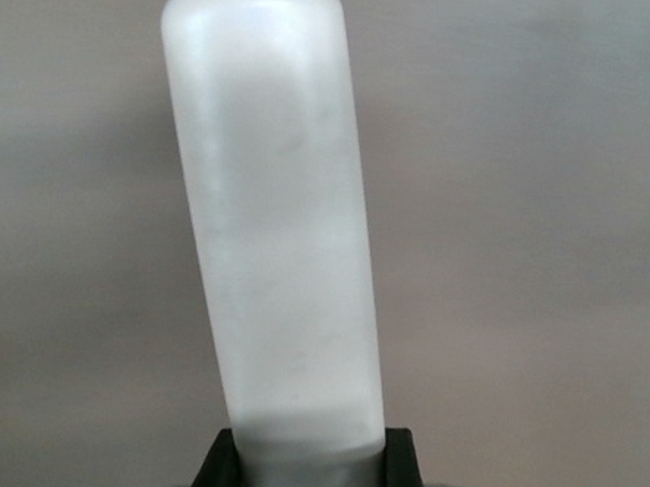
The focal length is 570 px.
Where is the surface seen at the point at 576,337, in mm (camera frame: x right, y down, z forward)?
(131, 49, 288)

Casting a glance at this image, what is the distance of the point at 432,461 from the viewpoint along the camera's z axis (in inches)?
12.24

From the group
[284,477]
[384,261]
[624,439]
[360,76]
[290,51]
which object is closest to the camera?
[290,51]

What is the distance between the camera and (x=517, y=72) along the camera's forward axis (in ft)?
0.827

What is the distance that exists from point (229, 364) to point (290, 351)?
0.057ft

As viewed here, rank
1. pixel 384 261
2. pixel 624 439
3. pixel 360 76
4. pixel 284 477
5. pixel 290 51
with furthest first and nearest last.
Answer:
pixel 624 439, pixel 384 261, pixel 360 76, pixel 284 477, pixel 290 51

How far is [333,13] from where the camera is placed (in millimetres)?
131

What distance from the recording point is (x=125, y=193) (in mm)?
276

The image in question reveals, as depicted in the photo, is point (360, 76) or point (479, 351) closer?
point (360, 76)

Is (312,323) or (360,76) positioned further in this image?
(360,76)

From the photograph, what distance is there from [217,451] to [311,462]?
2.4cm

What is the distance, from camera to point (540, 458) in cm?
30.9

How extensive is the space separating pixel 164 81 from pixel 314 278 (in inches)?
6.43

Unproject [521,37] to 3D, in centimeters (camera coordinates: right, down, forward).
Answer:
(8.8, -9.2, 24.9)

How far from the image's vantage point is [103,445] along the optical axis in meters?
0.319

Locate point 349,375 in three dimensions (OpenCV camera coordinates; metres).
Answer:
(0.006, 0.033, 0.142)

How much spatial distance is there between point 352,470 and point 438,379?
16.3cm

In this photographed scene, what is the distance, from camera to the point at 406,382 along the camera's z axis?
29.9cm

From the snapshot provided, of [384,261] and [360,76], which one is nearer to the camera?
[360,76]

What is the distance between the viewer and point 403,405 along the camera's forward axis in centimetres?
30.3

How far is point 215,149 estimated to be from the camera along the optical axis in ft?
0.422

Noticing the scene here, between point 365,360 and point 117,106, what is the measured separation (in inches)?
7.24

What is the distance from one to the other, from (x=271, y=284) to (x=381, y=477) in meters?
0.064
